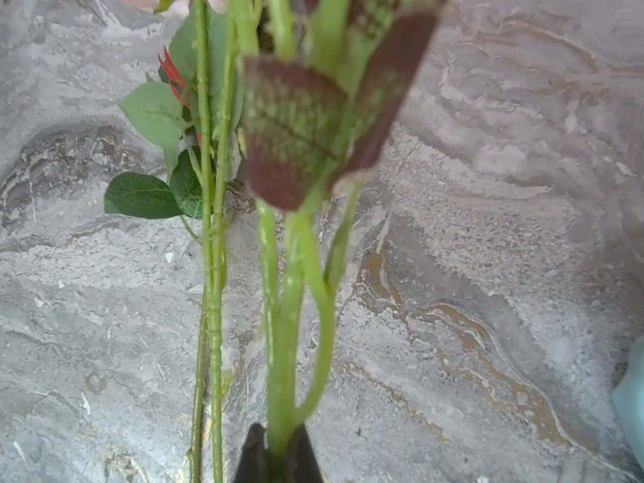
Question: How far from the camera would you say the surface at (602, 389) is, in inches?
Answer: 7.4in

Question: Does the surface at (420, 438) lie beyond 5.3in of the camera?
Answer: yes

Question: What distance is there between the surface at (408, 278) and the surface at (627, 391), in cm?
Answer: 9.6cm

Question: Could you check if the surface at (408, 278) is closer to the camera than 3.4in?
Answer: no

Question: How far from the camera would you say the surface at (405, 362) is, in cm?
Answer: 19.4cm

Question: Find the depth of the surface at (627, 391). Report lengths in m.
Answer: 0.166m

